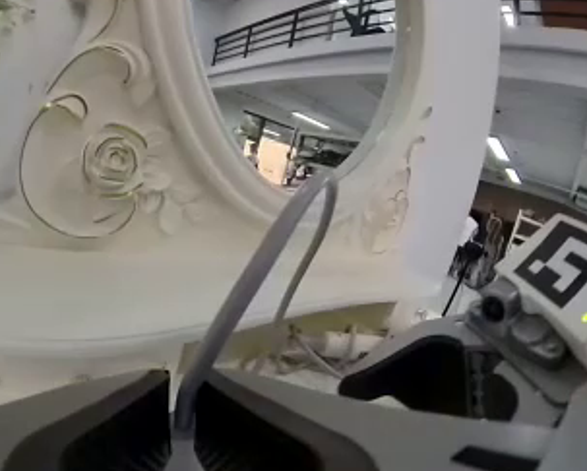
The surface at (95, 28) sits 0.17 m from the camera.
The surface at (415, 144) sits 0.59 m from the camera.
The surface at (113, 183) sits 0.22 m from the camera.
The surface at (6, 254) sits 0.17 m from the camera.
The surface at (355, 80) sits 4.04 m from the camera.
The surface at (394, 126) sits 0.54 m from the camera.
